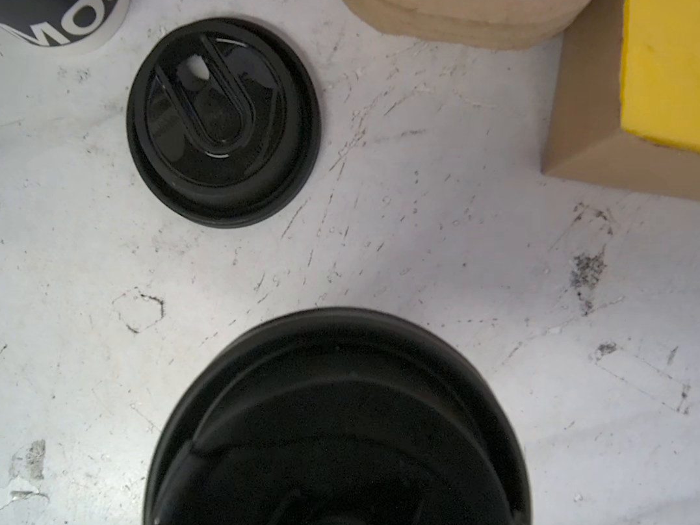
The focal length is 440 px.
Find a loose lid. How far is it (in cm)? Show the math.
Position in the image: (222, 121)
Endpoints: (127, 122), (319, 122)
Size in pixels = 319 − 127 = 192 px
Real size ≈ 8.4 cm
Depth = focal length × real size / size in pixels = 440 × 8.4 / 192 = 19.2 cm
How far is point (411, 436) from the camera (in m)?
0.081
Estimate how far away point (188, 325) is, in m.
0.211
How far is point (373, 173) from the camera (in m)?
0.209
